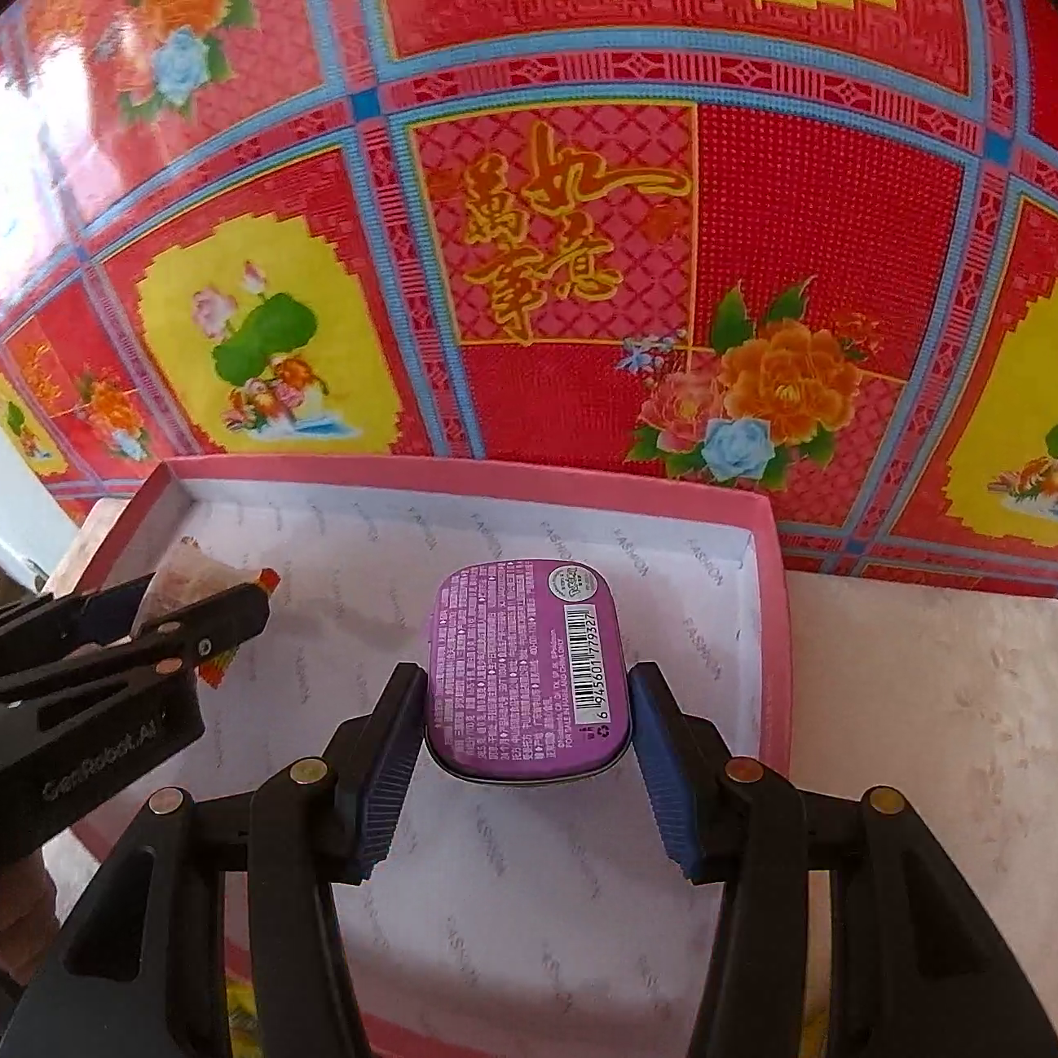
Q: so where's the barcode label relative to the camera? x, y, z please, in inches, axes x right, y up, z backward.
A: (0.5, -1.4, -4.2)
